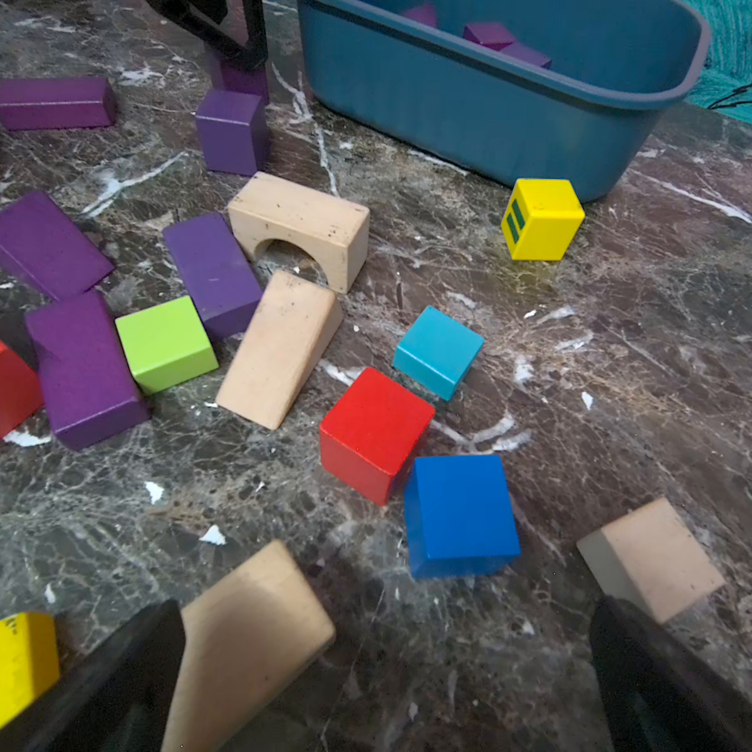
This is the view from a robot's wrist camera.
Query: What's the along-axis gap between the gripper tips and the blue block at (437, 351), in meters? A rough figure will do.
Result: The blue block at (437, 351) is 0.10 m ahead.
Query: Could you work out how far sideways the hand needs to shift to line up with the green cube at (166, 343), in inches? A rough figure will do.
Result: Something like 3 in left.
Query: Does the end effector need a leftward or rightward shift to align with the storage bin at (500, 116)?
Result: I'd say right.
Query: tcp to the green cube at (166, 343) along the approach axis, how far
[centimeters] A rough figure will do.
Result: 10 cm along the approach axis.
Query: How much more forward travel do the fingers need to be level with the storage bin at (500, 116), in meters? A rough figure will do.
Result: The storage bin at (500, 116) is 0.20 m ahead.
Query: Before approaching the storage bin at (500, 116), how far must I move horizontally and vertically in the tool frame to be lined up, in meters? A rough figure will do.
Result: It's 0.06 m right and 0.11 m up.
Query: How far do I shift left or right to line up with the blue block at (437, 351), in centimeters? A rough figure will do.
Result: That's 2 cm right.
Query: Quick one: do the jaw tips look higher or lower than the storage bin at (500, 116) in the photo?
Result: The jaw tips are lower in the photo.
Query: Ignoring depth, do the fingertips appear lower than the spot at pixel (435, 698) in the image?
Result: No.
